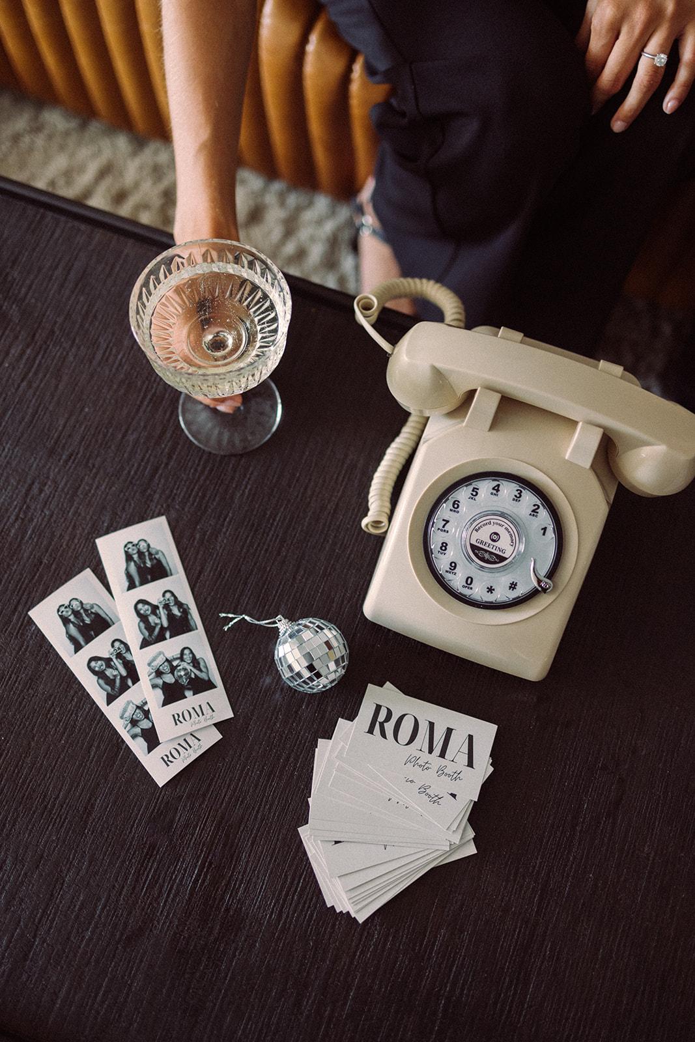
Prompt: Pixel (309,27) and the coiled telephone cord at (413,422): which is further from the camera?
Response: Pixel (309,27)

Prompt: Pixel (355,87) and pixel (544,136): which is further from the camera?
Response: Pixel (355,87)

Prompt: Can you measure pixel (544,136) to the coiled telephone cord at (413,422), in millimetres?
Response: Around 248 millimeters

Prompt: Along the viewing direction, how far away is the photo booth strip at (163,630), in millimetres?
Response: Around 654 millimeters

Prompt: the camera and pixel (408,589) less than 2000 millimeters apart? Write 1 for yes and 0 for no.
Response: 1

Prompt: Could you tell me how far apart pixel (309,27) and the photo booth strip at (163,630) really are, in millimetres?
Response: Around 568 millimeters

